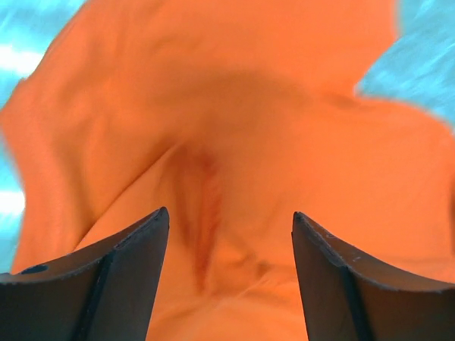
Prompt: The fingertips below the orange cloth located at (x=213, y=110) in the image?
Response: yes

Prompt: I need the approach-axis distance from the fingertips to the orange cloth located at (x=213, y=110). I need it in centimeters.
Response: about 11.8 centimetres

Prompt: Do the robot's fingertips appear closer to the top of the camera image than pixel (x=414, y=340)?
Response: yes

